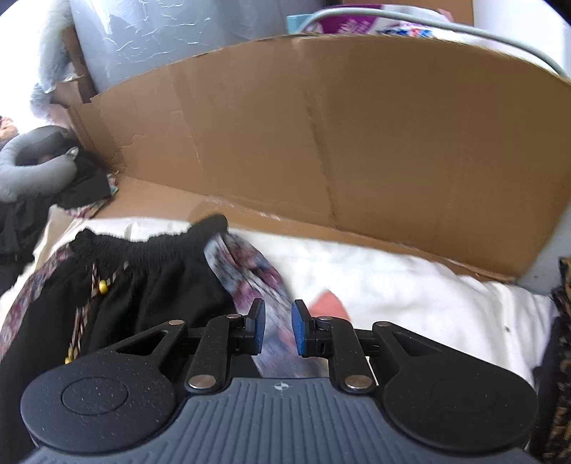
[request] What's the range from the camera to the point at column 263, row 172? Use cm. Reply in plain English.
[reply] Around 29.0 cm.
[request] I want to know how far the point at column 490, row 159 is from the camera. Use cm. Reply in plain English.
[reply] 13.4 cm.
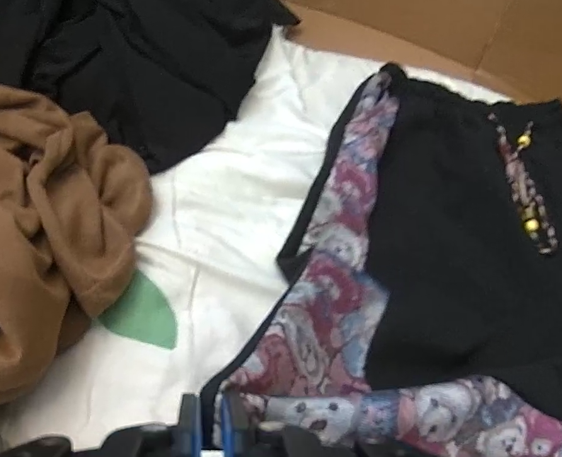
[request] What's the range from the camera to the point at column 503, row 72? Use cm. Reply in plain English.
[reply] Around 59.4 cm.
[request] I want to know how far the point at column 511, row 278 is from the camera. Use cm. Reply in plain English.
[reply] 36.8 cm.
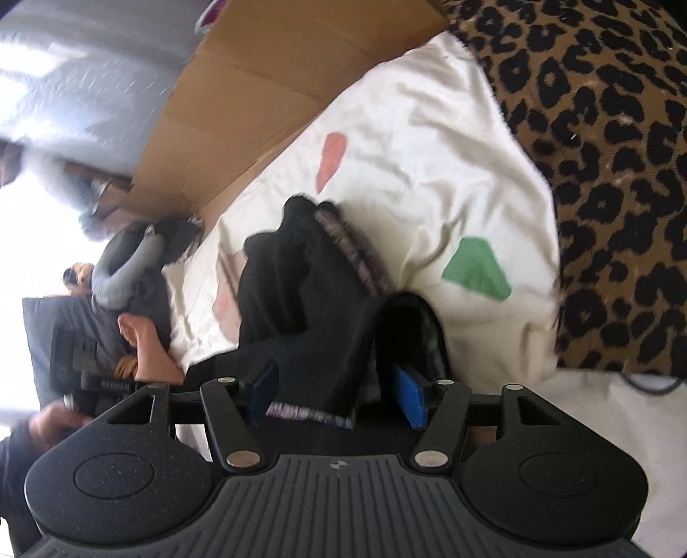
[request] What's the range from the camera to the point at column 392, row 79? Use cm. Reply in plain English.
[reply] Around 27.4 cm.
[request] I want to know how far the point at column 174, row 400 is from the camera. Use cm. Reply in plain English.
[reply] 8.0 cm.
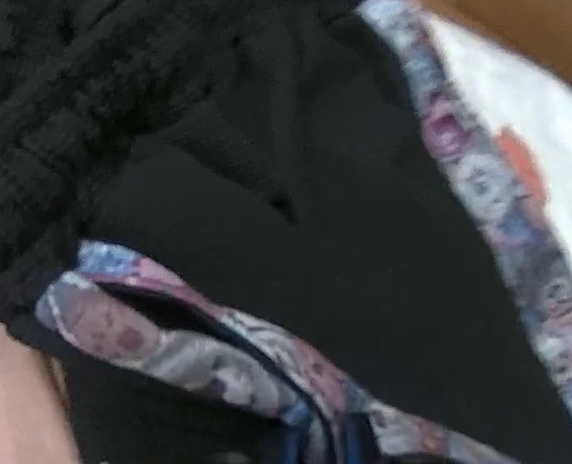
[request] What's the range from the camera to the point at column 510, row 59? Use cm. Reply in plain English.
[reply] Around 34.7 cm.
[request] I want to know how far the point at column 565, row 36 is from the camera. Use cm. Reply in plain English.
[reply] 34.4 cm.
